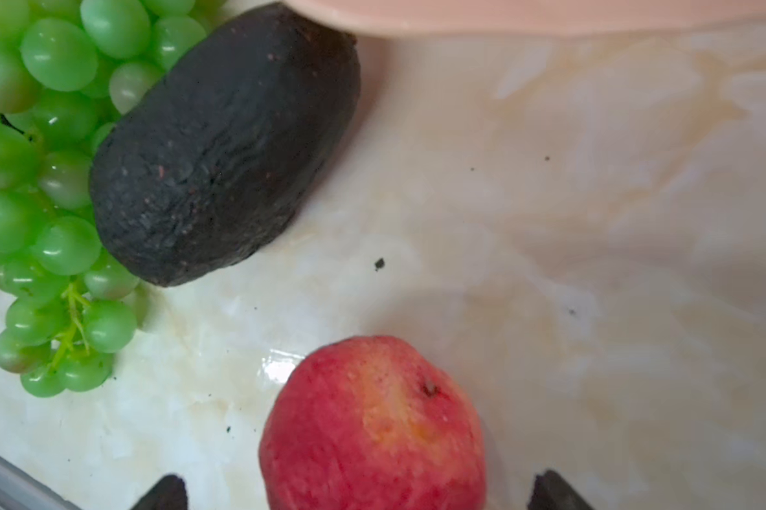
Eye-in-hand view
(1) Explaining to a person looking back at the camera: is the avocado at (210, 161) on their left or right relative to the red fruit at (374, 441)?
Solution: Right
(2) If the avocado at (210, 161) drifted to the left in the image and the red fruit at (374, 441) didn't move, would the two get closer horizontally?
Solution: No
